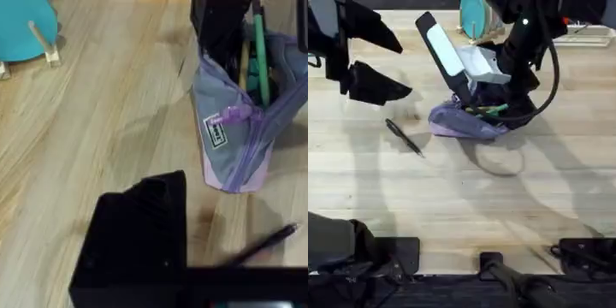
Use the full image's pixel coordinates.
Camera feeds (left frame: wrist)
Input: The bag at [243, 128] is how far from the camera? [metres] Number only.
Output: 0.314
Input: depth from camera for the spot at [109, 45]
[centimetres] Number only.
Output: 43.8
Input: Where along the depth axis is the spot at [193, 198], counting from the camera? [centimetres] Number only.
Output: 37.6
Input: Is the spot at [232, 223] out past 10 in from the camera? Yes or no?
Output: yes
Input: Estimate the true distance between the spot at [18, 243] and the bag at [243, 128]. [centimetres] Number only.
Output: 28.3
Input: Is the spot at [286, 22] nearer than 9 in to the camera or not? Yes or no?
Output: no
